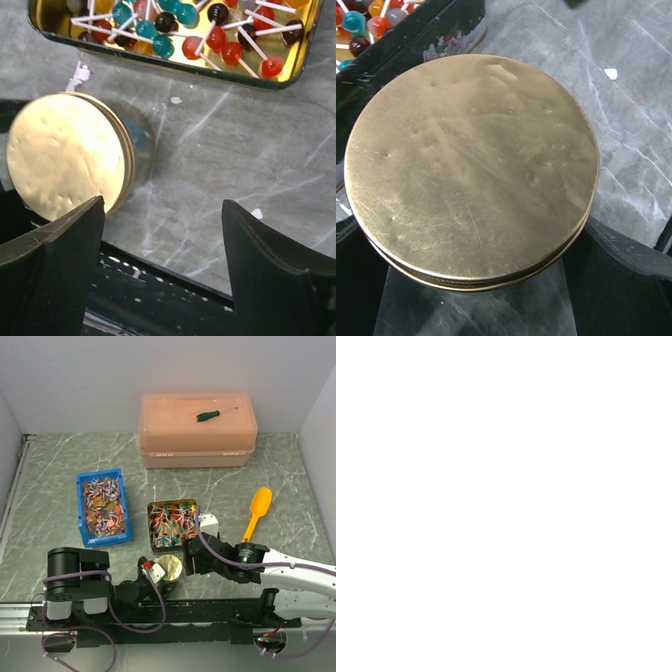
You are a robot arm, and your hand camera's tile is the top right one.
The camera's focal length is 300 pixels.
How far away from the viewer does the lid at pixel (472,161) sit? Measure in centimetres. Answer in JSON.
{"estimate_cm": 9.2}
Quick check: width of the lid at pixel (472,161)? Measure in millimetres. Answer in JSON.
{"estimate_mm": 76}
